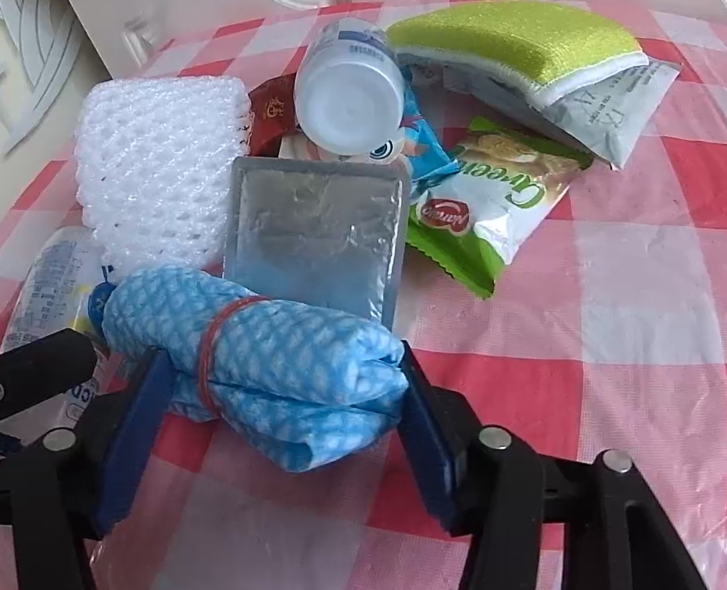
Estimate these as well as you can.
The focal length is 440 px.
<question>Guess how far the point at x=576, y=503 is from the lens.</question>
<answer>The depth is 0.073 meters.</answer>
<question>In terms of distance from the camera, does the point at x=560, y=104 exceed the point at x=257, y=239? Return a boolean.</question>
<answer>true</answer>
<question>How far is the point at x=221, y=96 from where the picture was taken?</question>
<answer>Roughly 0.150 meters.</answer>
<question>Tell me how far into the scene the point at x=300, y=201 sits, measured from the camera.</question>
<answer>0.128 meters or so.</answer>
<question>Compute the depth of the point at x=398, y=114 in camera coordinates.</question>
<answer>About 0.142 meters.</answer>
